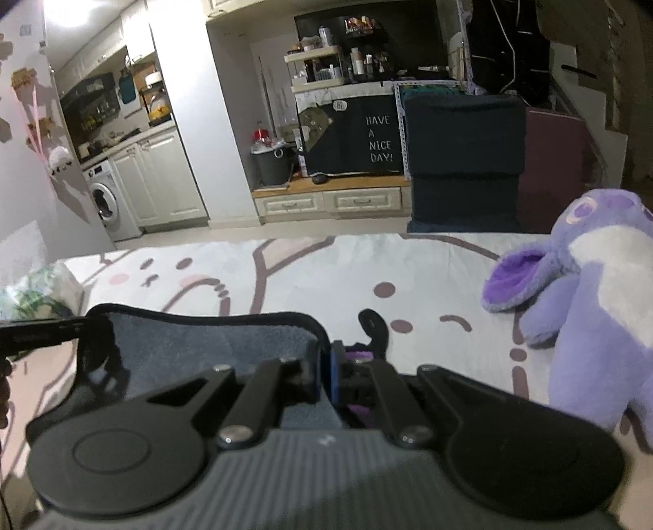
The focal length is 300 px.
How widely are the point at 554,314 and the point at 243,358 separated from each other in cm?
20.9

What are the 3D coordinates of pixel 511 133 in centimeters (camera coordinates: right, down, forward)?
(54.5, -42.0, 69.4)

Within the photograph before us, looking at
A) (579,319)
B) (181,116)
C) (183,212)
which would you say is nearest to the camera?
(579,319)

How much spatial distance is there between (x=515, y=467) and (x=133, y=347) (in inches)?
9.83

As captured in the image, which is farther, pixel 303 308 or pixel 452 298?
pixel 303 308

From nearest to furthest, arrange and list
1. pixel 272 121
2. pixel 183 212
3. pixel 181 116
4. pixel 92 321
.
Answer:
pixel 92 321
pixel 181 116
pixel 272 121
pixel 183 212

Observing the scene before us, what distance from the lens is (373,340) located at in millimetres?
221

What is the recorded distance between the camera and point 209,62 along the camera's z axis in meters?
1.410

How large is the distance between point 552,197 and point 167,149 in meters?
2.505

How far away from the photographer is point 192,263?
36.5 centimetres

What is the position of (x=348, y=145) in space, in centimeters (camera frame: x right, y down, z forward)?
(14.0, -79.8, 171.2)

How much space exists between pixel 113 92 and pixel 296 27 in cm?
194.5

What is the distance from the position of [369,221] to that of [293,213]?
1.689 feet

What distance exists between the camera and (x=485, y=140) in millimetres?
727

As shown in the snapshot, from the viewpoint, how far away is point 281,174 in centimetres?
192.4

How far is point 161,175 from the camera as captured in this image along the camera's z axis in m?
2.030

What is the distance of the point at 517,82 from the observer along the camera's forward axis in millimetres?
1092

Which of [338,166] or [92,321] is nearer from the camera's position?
[92,321]

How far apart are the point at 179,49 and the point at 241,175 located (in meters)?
1.015

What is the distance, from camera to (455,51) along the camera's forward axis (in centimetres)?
127.9

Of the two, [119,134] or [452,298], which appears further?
[119,134]

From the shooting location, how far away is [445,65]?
4.905ft

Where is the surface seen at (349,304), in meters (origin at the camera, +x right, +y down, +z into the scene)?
(0.021, 0.023, 0.260)
